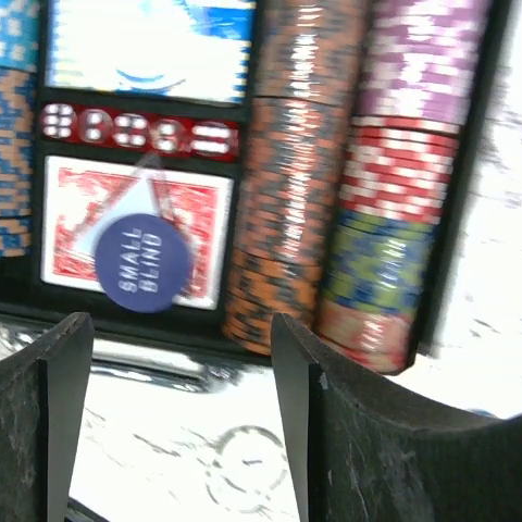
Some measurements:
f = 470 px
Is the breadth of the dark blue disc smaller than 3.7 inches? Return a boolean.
true

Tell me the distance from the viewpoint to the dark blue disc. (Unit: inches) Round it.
9

